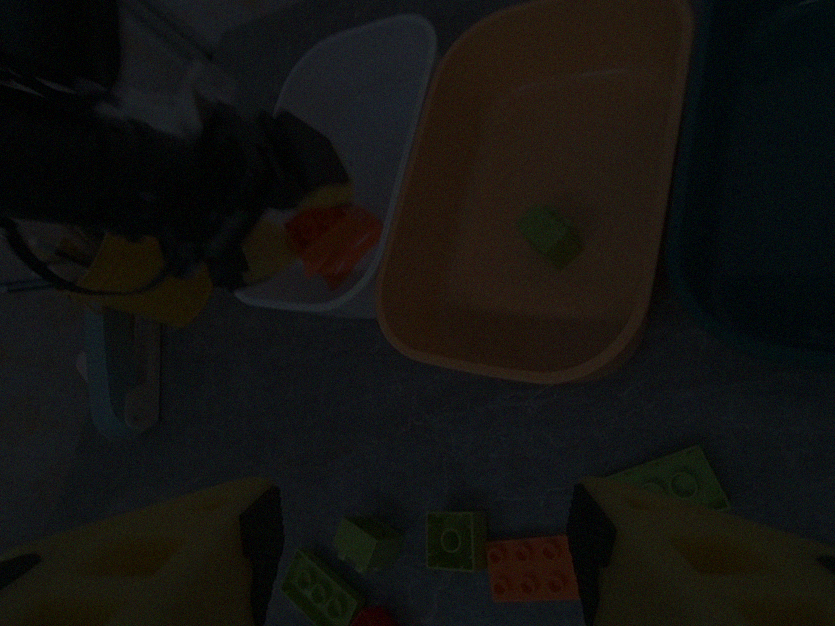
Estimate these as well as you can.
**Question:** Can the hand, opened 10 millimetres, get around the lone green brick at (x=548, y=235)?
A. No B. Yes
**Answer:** A

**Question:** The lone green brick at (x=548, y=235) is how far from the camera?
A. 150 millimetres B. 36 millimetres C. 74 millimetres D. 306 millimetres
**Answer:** D

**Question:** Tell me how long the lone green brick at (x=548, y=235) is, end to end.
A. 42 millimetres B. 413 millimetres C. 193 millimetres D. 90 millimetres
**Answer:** A

